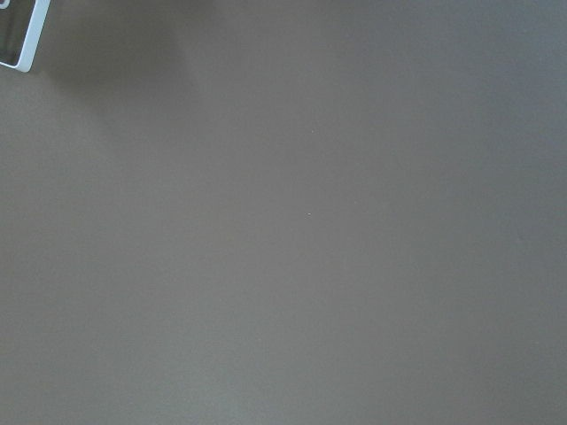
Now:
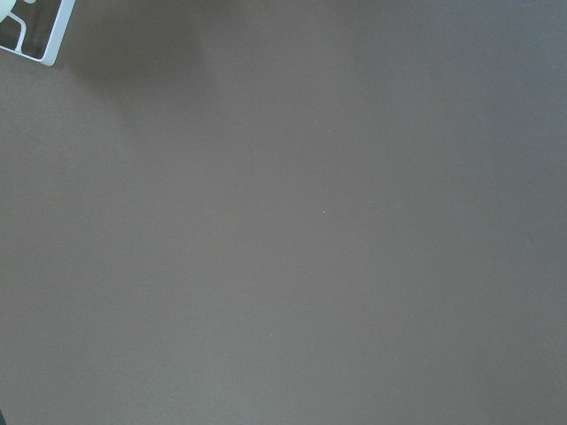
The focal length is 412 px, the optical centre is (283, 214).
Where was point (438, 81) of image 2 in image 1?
[422, 77]
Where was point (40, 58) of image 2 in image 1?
[15, 65]
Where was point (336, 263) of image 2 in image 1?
[323, 265]
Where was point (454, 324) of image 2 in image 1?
[444, 324]
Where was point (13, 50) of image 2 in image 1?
out of view
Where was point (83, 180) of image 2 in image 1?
[64, 188]
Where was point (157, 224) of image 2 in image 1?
[140, 231]
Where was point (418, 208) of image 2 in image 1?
[405, 207]
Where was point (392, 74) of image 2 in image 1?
[375, 71]
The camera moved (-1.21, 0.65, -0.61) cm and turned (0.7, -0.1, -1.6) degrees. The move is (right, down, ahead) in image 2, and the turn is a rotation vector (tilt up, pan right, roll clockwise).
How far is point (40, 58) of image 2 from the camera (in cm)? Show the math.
Same point in image 1: (15, 65)
Lens distortion: small
Corrected for the turn = (15, 65) rotated by (-0.7, 0.1, 1.6) degrees = (21, 63)
Parallax in x = 21 − 40 = -19 px
Pixels from centre = 21 − 283 = -262 px
Depth = (focal length × move right − pixels from centre × move ahead) / parallax = (412 × (-1.21) − (-262) × (-0.61)) / (-19) = (-498.52 − 159.82) / (-19) = -658.34 / (-19) = 34.6 cm
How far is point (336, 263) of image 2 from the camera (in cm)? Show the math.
Same point in image 1: (323, 265)
Lens distortion: small
Corrected for the turn = (323, 265) rotated by (-0.7, 0.1, 1.6) degrees = (322, 271)
Parallax in x = 322 − 336 = -14 px
Pixels from centre = 322 − 283 = 39 px
Depth = (focal length × move right − pixels from centre × move ahead) / parallax = (412 × (-1.21) − 39 × (-0.61)) / (-14) = (-498.52 − (-23.79)) / (-14) = -474.73 / (-14) = 33.9 cm
